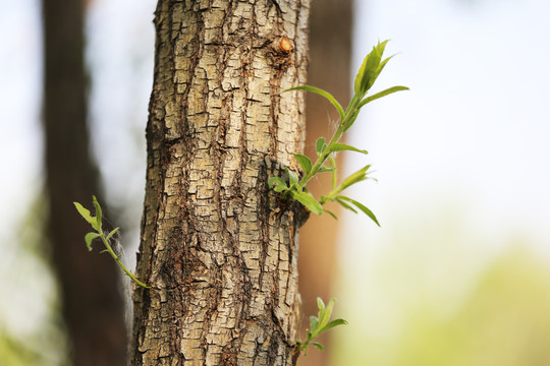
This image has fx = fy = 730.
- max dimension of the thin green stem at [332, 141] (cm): 7.5
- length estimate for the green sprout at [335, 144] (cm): 13.0
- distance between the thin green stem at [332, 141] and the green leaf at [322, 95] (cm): 3.4
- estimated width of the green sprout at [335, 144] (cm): 8.0
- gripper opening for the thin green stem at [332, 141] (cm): 0.4
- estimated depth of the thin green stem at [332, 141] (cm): 51.4
